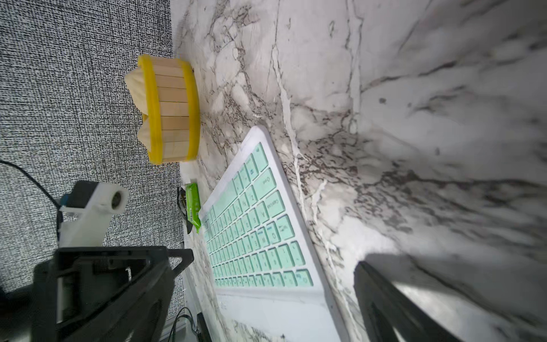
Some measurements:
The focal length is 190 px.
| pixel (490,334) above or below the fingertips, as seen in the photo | below |
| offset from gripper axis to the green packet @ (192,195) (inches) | left 4.9 and down 3.6 |
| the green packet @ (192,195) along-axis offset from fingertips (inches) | 7.8 |
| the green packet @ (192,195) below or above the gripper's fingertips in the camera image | above |
